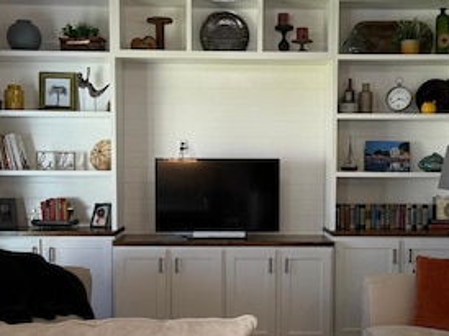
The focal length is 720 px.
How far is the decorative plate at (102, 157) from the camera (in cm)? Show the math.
Edge pixels: (101, 139), (101, 171)
Physical size ≈ 24.0 cm
Apparent size = 171 − 139 = 32 px
Distance from the camera = focal length × physical size / apparent size = 720 × 24.0 / 32 = 540.0 cm
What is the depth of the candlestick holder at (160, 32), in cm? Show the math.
Edge pixels: (159, 15), (159, 49)
Physical size ≈ 25.5 cm
Apparent size = 49 − 15 = 34 px
Distance from the camera = focal length × physical size / apparent size = 720 × 25.5 / 34 = 540.0 cm
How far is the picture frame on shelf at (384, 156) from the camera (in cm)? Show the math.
Edge pixels: (363, 156), (410, 156)
Physical size ≈ 36.3 cm
Apparent size = 410 − 363 = 47 px
Distance from the camera = focal length × physical size / apparent size = 720 × 36.3 / 47 = 556.1 cm
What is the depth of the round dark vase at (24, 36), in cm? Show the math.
Edge pixels: (6, 36), (42, 36)
Physical size ≈ 26.2 cm
Apparent size = 42 − 6 = 36 px
Distance from the camera = focal length × physical size / apparent size = 720 × 26.2 / 36 = 524.0 cm
